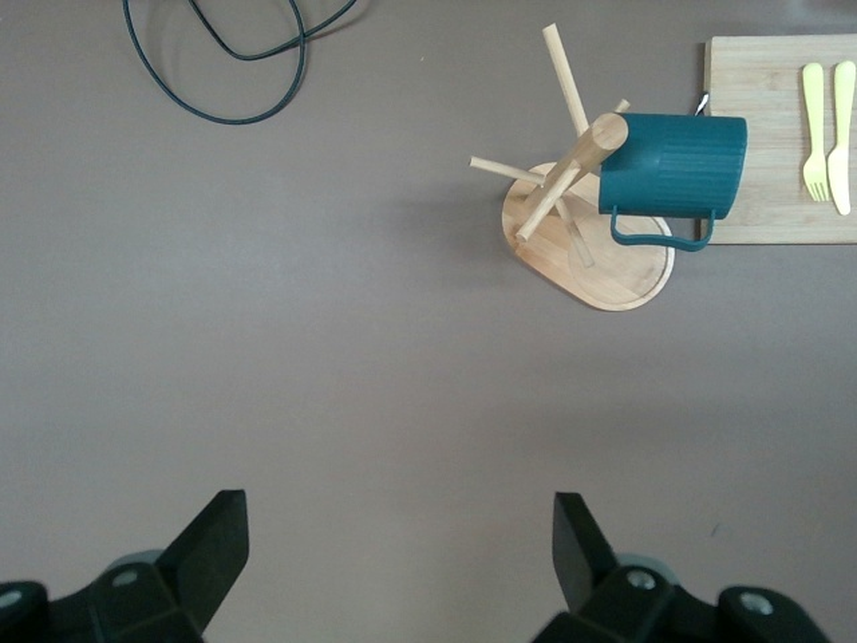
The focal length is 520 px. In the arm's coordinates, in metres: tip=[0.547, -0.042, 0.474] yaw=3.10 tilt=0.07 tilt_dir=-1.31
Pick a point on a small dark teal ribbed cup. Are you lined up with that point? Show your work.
Small dark teal ribbed cup: pixel (671, 168)
Going straight down, the gripper lands at: (433, 369)
Offset right in the image: about 0.184 m
Offset up in the image: about 0.171 m
Image right, in the arm's axes = (cos(yaw), sin(yaw)) = (cos(3.10), sin(3.10)) = (-0.999, 0.042)
Image up, in the arm's axes = (-sin(yaw), cos(yaw)) = (-0.042, -0.999)
Move = offset right * image right + offset up * image up = 0.184 * (-0.999, 0.042) + 0.171 * (-0.042, -0.999) = (-0.191, -0.163) m
Goal = tip + move = (0.547, -0.042) + (-0.191, -0.163) = (0.356, -0.205) m
Distance to move = sqrt((-0.191)^2 + (-0.163)^2) = 0.251 m
Lined up (within 0.02 m)? 0.251 >= 0.02, so no
